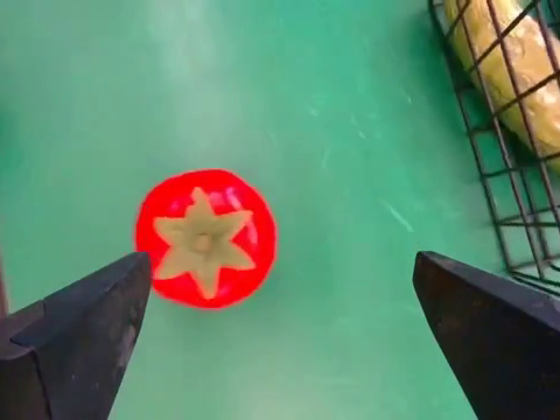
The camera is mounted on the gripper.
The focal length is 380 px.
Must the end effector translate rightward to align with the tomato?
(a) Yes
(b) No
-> b
